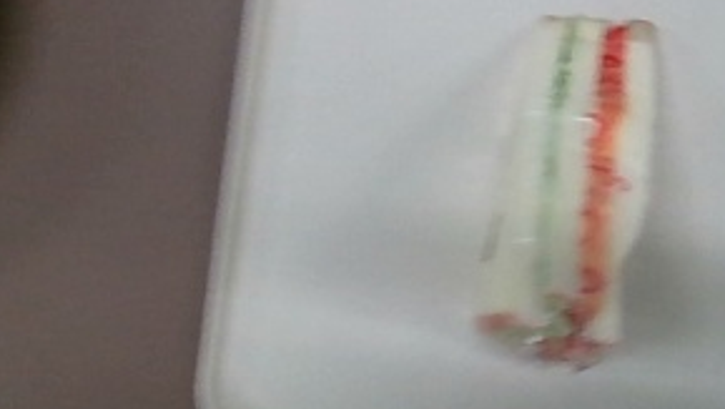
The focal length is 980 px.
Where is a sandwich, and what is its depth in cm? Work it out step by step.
Location: (570, 191)
Opposite edges: (542, 359), (602, 20)
Apparent size = sqrt((602 - 542)**2 + (359 - 20)**2) = 344 px
Actual size ~ 14.7 cm
Distance from the camera = focal length * actual size / apparent size = 980 * 14.7 / 344 = 41.9 cm
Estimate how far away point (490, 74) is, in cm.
41.2
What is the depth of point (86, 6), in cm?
42.2
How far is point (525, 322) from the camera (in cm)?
40.5
